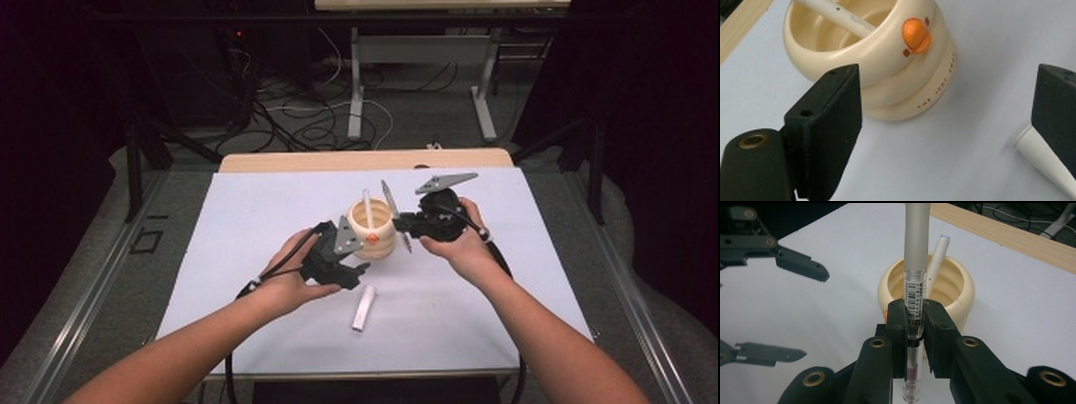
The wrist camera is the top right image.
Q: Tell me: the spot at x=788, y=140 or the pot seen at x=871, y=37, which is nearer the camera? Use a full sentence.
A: Of the spot at x=788, y=140 and the pot seen at x=871, y=37, the lower depth value goes to the spot at x=788, y=140.
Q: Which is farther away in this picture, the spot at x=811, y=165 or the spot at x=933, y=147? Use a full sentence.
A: For the spot at x=811, y=165 versus the spot at x=933, y=147, the deeper object is the spot at x=933, y=147.
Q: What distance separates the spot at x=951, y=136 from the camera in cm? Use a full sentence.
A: The distance between the lens and the spot at x=951, y=136 is 21.8 cm.
